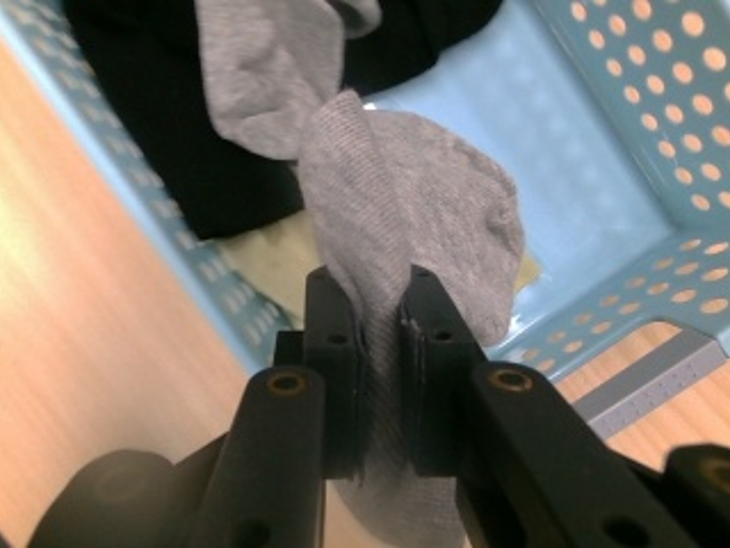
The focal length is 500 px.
If I'm looking through this camera, how far away is pixel (288, 37)?
A) 0.219 meters
B) 2.011 meters
C) 0.961 meters
D) 0.459 meters
A
Are the camera and pixel (258, 147) separated by more than 0.1 meters?
A) No
B) Yes
B
What's the as-the-crow-flies distance from pixel (258, 147) to pixel (158, 58)?
A) 0.062 meters
B) 0.030 meters
C) 0.127 meters
A
ok so pixel (144, 74) and pixel (119, 156), which one is further away from the camera in this shot
A) pixel (119, 156)
B) pixel (144, 74)
B
How distant is pixel (144, 74) from pixel (288, 37)?
A) 0.067 meters
B) 0.111 meters
A
What's the distance from my viewpoint to pixel (158, 58)?
A) 0.222 meters
B) 0.146 meters
C) 0.337 meters
D) 0.512 meters
A
For this image, determine the depth of pixel (712, 39).
A) 0.332 meters
B) 0.188 meters
B
